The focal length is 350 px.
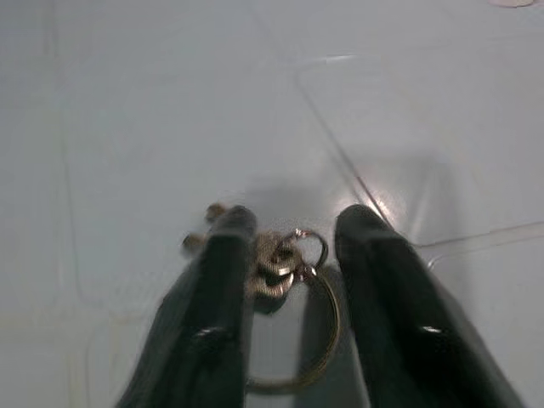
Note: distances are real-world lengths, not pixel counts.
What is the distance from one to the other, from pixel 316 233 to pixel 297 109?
6.6cm

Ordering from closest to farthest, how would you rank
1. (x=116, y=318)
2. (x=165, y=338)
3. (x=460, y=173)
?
(x=165, y=338) → (x=116, y=318) → (x=460, y=173)

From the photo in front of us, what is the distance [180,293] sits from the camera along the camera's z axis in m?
0.07

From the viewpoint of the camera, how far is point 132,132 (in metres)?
0.14

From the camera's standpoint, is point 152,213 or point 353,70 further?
point 353,70

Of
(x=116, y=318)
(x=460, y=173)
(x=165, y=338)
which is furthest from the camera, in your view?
(x=460, y=173)

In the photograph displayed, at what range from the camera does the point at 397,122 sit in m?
0.16

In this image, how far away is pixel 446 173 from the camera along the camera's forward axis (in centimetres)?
14.1

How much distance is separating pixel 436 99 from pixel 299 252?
10.6 cm

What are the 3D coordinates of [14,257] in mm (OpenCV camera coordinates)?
(-83, 19, 113)

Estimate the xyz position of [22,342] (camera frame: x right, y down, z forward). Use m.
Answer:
(-0.070, 0.040, 0.098)

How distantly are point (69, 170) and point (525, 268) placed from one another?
0.552 ft

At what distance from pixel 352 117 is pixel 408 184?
41 millimetres

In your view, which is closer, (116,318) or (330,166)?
(116,318)

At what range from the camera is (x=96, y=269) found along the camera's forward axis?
0.11 metres

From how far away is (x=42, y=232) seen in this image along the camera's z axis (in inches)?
4.64

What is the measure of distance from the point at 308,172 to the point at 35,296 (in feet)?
0.33

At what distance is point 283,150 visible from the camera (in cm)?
14.5

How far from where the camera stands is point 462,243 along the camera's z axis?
12.5cm

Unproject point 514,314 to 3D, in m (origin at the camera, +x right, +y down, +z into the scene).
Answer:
(0.077, 0.036, 0.109)

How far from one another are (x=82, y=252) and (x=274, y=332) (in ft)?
0.22

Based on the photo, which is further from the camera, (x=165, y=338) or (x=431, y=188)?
(x=431, y=188)

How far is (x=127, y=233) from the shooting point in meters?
0.12
